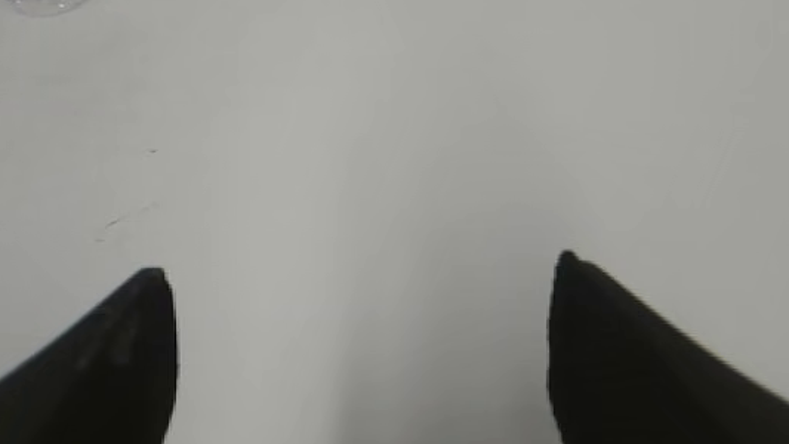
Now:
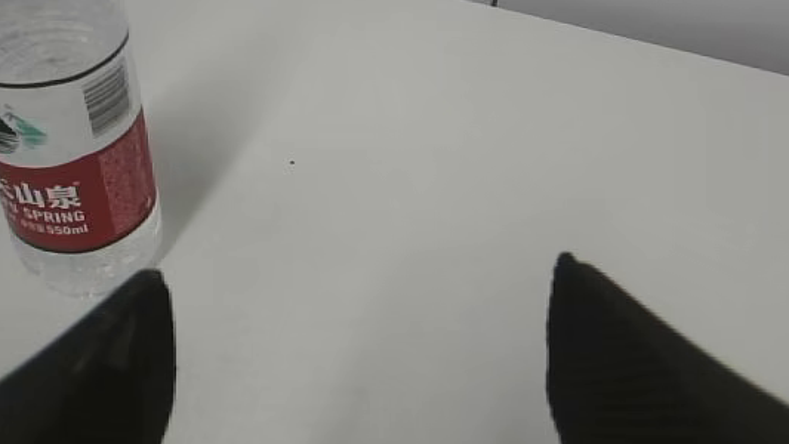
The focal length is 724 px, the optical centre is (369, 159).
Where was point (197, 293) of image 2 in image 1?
out of view
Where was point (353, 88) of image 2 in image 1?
out of view
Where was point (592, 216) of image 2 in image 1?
out of view
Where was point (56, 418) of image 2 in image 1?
on the gripper
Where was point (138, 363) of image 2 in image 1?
on the gripper
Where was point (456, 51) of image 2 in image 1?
out of view
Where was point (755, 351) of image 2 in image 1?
out of view
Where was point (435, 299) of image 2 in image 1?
out of view
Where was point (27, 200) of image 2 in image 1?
out of view
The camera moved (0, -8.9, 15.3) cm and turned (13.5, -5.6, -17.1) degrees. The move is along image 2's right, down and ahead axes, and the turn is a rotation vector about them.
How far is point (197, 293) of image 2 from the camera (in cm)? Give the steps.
In image 1: out of view, so can't triangulate
Depth by eye ≈ 33.7 cm
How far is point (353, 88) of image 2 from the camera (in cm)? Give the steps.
In image 1: out of view, so can't triangulate
Depth by eye ≈ 46.0 cm
